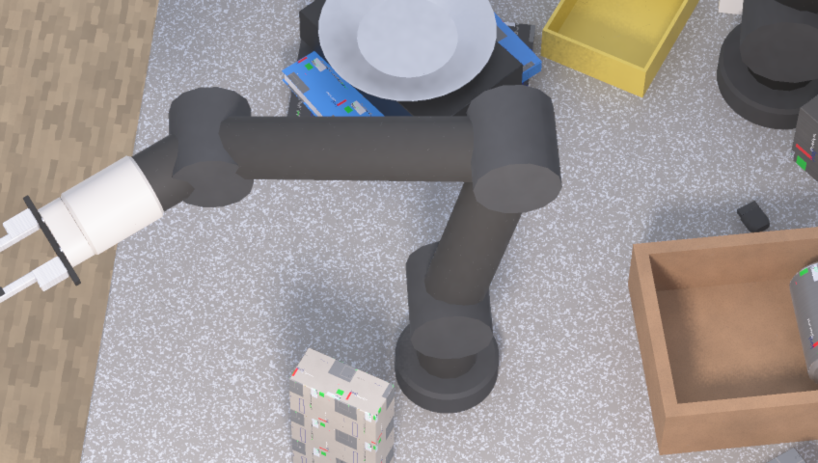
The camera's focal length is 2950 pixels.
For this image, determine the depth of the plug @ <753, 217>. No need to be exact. The range from the camera to the plug @ <753, 217> is 3.0 m.
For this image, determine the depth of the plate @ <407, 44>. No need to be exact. The range from the camera to the plate @ <407, 44> is 3.1 m.
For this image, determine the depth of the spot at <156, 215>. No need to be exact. The range from the camera to the spot at <156, 215> is 2.8 m.
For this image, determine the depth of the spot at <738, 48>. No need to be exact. The range from the camera to the spot at <738, 48> is 3.1 m.
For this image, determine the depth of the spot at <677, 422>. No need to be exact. The range from the camera to the spot at <677, 422> is 2.8 m.
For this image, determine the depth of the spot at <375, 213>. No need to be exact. The range from the camera to the spot at <375, 213> is 3.1 m.
